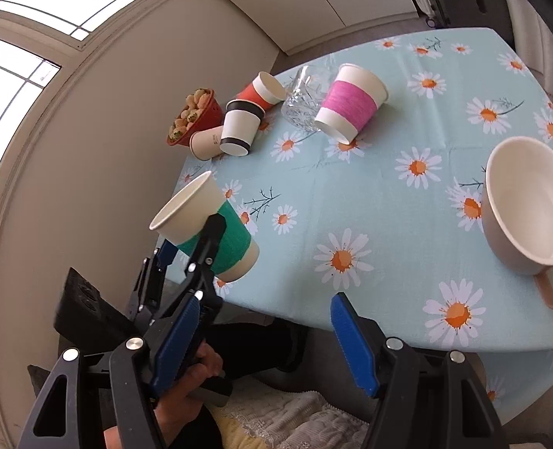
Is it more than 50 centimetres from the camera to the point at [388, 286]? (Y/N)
N
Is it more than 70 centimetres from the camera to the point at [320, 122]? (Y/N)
N
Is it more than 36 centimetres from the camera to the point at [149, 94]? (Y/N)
Y
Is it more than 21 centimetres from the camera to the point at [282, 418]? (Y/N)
Y
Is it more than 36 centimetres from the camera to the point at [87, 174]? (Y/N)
Y
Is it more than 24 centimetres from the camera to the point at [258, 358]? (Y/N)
Y
